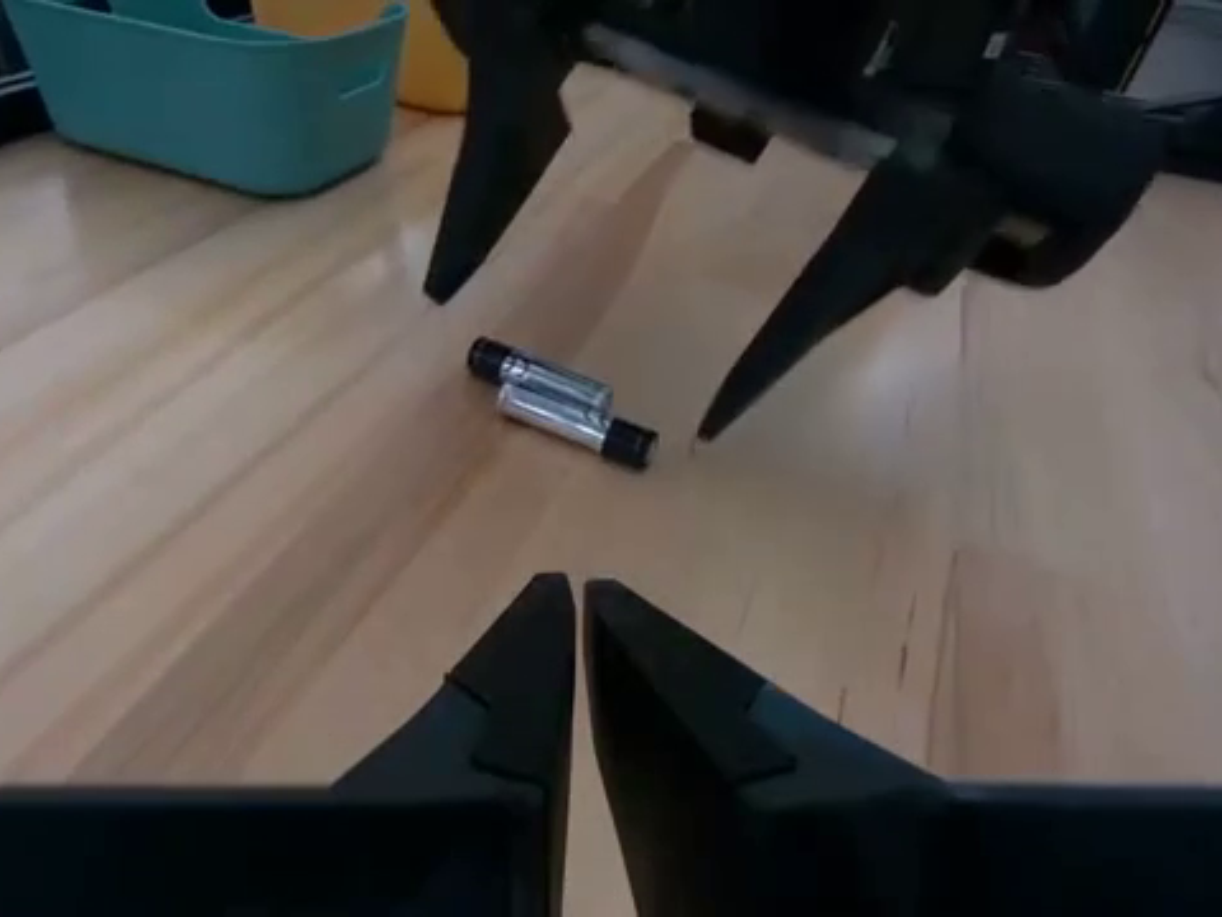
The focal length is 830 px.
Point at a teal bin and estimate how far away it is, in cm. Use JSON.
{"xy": [240, 103], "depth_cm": 29.7}
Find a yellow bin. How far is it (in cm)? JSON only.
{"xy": [431, 87], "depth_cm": 41.5}
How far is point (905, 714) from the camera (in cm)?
16.0
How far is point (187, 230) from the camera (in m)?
0.30
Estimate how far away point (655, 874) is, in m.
0.07
